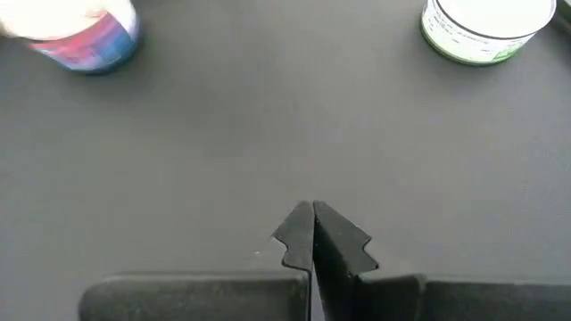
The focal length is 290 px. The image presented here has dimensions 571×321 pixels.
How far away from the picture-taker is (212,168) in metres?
0.212

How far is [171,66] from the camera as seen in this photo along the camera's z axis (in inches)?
9.63

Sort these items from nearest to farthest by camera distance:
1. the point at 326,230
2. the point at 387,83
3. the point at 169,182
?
the point at 326,230
the point at 169,182
the point at 387,83

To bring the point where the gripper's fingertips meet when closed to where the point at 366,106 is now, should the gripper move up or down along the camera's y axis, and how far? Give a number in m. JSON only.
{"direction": "up", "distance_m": 0.061}

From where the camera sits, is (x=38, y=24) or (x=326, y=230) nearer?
(x=326, y=230)

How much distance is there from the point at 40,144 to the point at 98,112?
49 millimetres

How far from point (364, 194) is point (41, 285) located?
22.2cm

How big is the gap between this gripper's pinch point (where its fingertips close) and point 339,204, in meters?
0.094

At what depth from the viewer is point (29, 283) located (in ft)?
0.618

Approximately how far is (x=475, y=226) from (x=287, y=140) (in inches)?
5.51

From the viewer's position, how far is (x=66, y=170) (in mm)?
215

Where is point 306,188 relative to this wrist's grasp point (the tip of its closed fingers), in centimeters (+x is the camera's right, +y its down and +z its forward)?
(0.3, 0.0, 9.5)

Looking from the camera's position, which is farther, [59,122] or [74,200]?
[59,122]

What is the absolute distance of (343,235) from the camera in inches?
2.95

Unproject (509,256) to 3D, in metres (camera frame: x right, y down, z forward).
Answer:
(0.142, 0.060, 0.183)

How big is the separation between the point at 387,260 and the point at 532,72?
259 millimetres

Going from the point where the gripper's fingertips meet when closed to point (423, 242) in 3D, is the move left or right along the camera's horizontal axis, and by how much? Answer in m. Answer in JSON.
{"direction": "right", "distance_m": 0.078}

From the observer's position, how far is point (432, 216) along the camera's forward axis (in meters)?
0.194

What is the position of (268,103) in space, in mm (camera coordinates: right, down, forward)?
(-15, -46, 229)

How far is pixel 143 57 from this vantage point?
249mm

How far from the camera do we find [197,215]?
200 mm

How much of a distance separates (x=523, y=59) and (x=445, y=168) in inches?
4.84

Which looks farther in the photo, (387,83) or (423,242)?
(387,83)

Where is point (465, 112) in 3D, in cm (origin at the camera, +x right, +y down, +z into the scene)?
(13.6, -3.8, 22.0)

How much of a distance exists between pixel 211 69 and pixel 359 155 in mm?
141

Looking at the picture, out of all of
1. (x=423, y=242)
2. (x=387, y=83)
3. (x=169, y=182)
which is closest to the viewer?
(x=423, y=242)

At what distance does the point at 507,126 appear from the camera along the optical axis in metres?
0.215
